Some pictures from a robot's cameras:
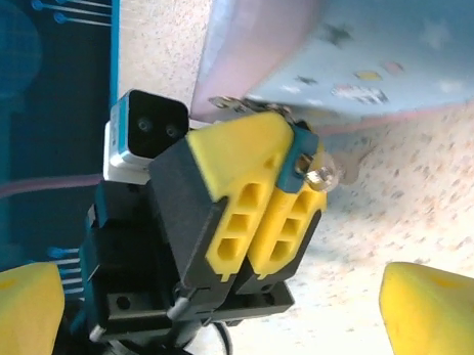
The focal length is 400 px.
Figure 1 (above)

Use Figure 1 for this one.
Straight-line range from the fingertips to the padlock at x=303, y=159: 69 millimeters.
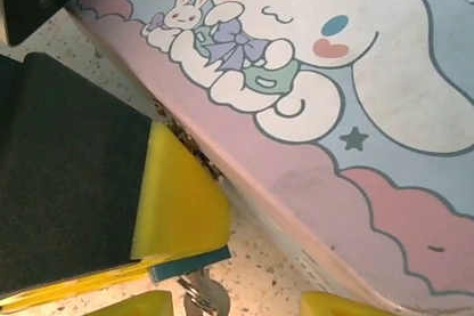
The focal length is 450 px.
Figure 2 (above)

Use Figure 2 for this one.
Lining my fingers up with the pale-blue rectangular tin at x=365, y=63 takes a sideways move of 32 millimeters to the right.
